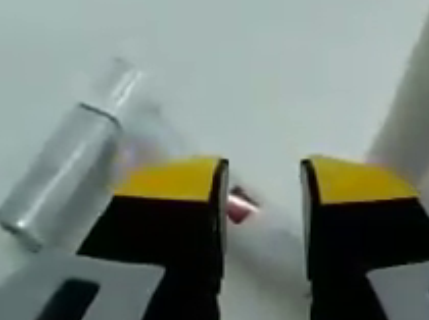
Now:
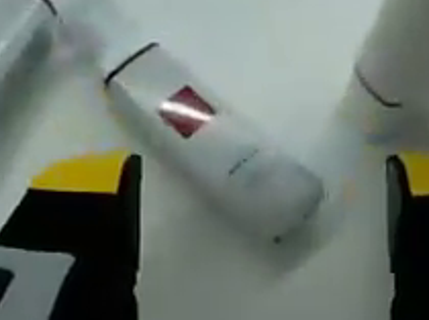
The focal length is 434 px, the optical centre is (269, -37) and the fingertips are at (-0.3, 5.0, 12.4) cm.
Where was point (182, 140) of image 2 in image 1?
[235, 226]
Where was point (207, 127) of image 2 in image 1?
[253, 215]
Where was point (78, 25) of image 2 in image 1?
[138, 135]
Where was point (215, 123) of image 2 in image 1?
[259, 212]
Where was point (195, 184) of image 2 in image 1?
[243, 259]
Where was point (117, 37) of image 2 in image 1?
[173, 147]
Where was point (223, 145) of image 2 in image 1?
[265, 229]
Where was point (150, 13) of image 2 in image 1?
[195, 126]
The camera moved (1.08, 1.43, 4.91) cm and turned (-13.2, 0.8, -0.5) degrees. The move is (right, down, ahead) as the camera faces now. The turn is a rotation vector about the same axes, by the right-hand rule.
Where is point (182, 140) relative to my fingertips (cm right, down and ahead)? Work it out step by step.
In image 1: (235, 226)
Lens distortion: large, but it has little effect on this depth
Corrected for the turn = (235, 226) rotated by (13.2, -0.8, 0.5) degrees = (231, 104)
Shift in x = 231 - 182 = 49 px
Pixels from centre = 231 - 269 = -38 px
Depth = (focal length * move right - pixels from centre * move ahead) / shift = (434 * 1.08 - (-38) * 4.91) / 49 = (468.72 - (-186.58)) / 49 = 655.3 / 49 = 13.4 cm
Right of the camera ≈ -2.9 cm
Down from the camera ≈ 5.9 cm
Offset = (right, down, depth) - fingertips = (-2.9, 5.9, 13.4) - (-0.3, 5.0, 12.4) = (-2.6, 0.9, 1.0) cm
Between the fingers? maybe
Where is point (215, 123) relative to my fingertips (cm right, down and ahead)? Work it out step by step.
In image 1: (259, 212)
Lens distortion: large, but it has little effect on this depth
Corrected for the turn = (259, 212) rotated by (13.2, -0.8, 0.5) degrees = (253, 93)
Shift in x = 253 - 215 = 38 px
Pixels from centre = 253 - 269 = -16 px
Depth = (focal length * move right - pixels from centre * move ahead) / shift = (434 * 1.08 - (-16) * 4.91) / 38 = (468.72 - (-78.56)) / 38 = 547.28 / 38 = 14.4 cm
Right of the camera ≈ -1.9 cm
Down from the camera ≈ 5.6 cm
Offset = (right, down, depth) - fingertips = (-1.9, 5.6, 14.4) - (-0.3, 5.0, 12.4) = (-1.6, 0.6, 2.0) cm
Between the fingers? no
